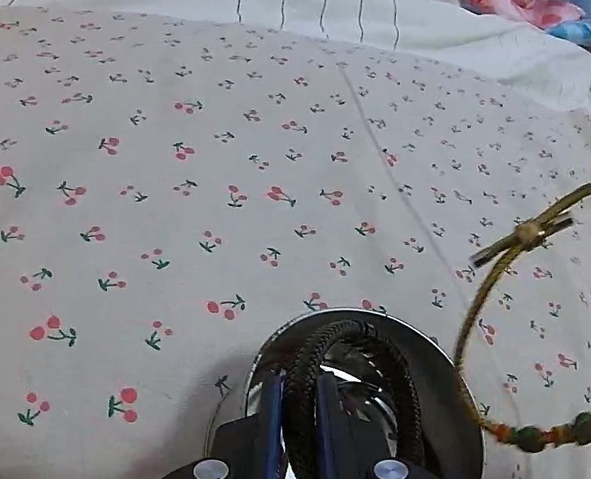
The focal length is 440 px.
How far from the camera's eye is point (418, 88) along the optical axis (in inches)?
16.60

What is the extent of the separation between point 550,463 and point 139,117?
323mm

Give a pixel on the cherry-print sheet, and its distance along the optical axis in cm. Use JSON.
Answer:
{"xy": [46, 239], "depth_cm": 18.0}

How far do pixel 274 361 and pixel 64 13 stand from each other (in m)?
0.38

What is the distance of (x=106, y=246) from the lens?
191 mm

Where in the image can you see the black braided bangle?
(344,367)

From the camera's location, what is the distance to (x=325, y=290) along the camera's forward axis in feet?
0.75

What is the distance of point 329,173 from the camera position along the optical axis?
0.29 metres

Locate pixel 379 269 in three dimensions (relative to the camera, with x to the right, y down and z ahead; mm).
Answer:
(48, 17, 248)

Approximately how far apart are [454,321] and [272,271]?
108 millimetres

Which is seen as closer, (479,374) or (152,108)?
(479,374)

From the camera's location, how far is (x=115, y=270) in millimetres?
185

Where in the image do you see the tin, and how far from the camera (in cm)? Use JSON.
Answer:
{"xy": [450, 381], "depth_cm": 16.6}

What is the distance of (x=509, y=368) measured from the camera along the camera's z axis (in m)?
0.22

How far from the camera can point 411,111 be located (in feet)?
1.28

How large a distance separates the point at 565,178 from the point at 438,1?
36.5 centimetres

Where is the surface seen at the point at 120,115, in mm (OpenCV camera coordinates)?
(-110, -80, 253)

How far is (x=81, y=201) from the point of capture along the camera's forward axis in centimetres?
20.2

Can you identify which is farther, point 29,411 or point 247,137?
point 247,137
